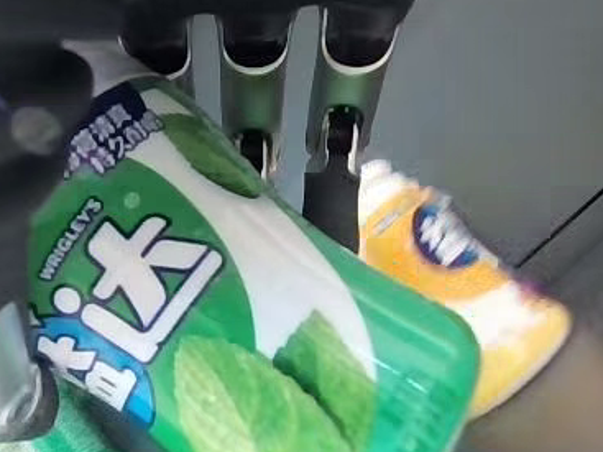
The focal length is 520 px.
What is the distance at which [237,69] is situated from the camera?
0.366 ft

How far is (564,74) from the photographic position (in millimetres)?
296

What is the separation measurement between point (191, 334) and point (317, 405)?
0.072 ft

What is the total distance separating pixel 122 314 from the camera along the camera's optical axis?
0.079 m

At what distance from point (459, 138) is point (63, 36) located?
0.284 meters

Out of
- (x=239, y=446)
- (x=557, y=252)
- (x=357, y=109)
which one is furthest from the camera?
(x=557, y=252)

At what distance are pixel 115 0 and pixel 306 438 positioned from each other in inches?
2.57

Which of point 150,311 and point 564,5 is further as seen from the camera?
point 564,5

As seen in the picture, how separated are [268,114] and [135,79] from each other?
4.3cm

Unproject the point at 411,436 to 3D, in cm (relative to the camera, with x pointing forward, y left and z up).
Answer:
(8.2, -1.6, -3.2)

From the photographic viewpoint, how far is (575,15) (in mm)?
293

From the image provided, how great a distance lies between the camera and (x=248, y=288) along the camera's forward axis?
0.264 ft

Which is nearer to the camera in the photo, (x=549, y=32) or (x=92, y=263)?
(x=92, y=263)

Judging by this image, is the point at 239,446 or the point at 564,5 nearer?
the point at 239,446

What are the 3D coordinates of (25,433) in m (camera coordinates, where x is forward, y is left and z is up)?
(0.077, 0.044, -0.033)

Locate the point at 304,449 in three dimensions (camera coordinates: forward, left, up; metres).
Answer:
(0.079, 0.000, -0.034)

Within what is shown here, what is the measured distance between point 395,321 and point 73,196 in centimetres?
5.6

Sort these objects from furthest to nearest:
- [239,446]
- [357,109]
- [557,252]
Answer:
[557,252], [357,109], [239,446]

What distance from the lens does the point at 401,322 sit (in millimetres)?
85

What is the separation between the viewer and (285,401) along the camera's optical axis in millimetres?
79

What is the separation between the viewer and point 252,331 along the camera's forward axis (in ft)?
0.260

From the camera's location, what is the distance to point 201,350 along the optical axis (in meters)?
0.079

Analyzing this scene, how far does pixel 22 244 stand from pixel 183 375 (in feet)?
0.109
